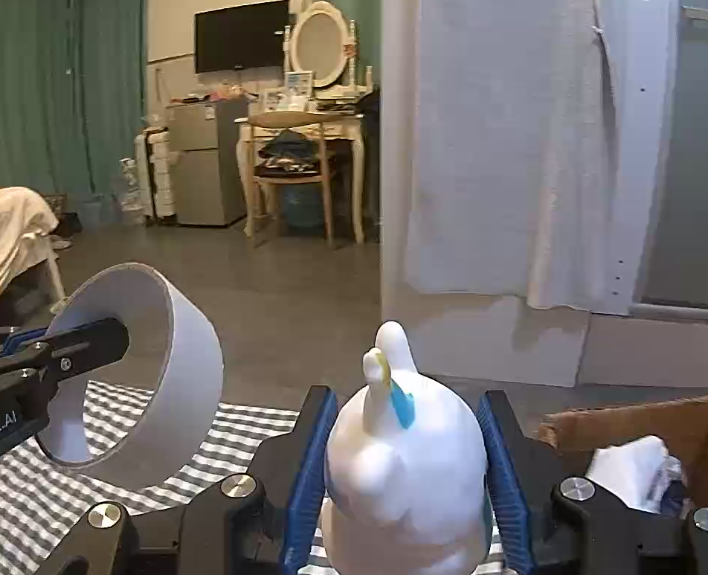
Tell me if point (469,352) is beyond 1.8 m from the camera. nope
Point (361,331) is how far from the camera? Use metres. around 1.66 m
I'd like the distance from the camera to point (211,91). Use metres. around 2.84 m
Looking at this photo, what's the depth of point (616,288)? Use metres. around 1.15 m
